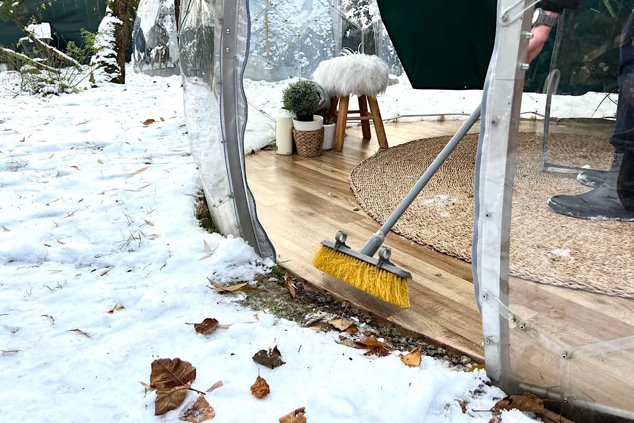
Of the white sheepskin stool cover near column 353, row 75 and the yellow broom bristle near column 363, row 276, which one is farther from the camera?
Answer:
white sheepskin stool cover
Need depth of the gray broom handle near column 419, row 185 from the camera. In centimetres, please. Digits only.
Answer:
224.7
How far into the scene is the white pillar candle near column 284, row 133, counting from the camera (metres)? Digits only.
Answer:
3.620
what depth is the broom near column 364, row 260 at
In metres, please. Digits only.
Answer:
2.202
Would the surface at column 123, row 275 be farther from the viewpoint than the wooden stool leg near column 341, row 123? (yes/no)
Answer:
No
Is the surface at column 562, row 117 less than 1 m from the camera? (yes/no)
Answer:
No
